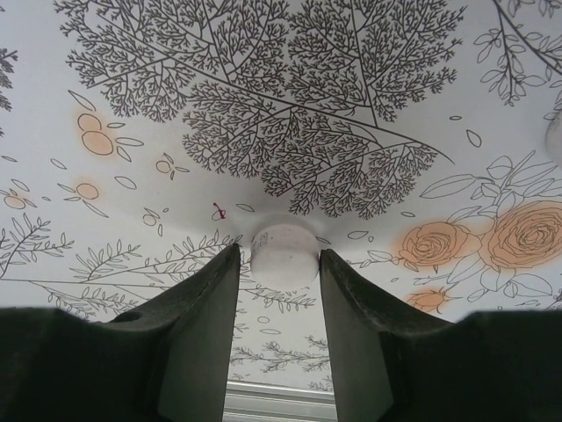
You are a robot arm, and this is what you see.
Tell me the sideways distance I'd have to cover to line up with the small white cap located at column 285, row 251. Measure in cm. right 0.3
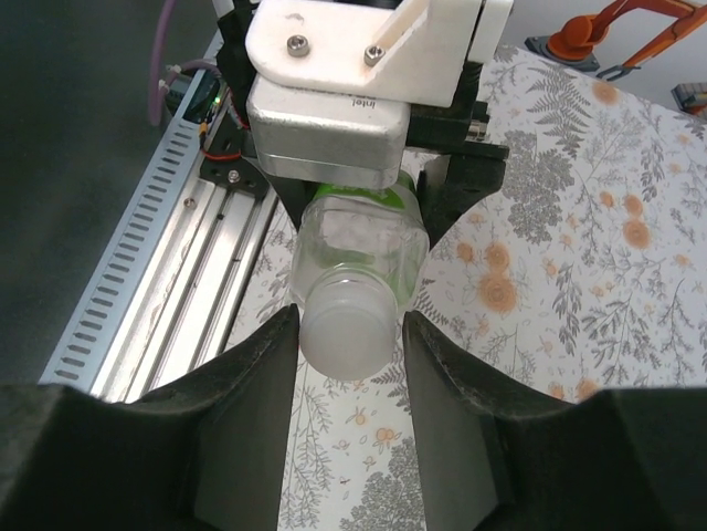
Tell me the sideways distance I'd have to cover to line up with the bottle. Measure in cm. right 0.4
